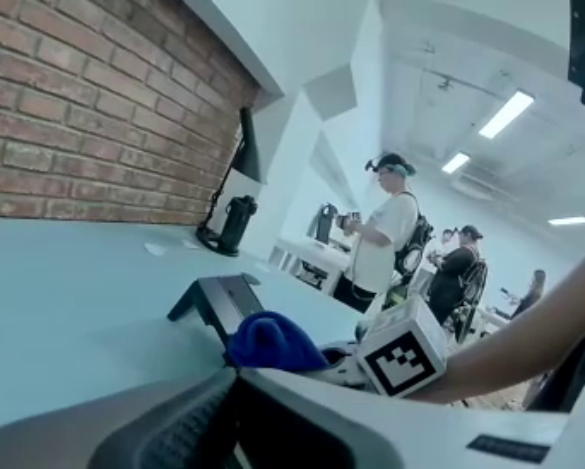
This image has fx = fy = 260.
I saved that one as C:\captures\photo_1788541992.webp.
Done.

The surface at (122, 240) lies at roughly 58.1 cm from the camera.
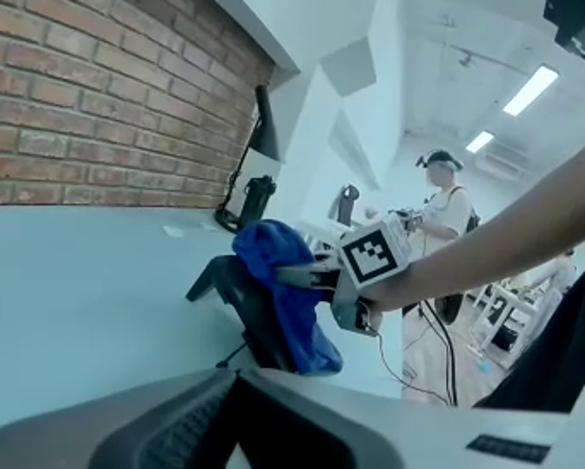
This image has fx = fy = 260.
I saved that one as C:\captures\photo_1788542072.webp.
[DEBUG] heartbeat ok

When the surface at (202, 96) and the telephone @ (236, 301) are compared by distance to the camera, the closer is the telephone @ (236, 301).
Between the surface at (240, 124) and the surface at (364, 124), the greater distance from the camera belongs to the surface at (364, 124).
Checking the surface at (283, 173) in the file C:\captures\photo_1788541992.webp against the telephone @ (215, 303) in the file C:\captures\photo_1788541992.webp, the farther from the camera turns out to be the surface at (283, 173) in the file C:\captures\photo_1788541992.webp.
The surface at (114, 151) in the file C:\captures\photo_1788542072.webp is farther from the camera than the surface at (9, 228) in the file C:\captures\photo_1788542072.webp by 25.8 cm.
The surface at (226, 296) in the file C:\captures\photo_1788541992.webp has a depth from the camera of 38.4 cm.
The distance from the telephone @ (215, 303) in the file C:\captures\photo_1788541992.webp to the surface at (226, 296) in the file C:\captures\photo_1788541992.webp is 3.3 cm.
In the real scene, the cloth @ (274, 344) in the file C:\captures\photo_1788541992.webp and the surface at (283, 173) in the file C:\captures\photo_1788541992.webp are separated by 100.0 cm, point to point.
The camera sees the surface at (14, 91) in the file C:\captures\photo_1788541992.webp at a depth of 29.2 cm.
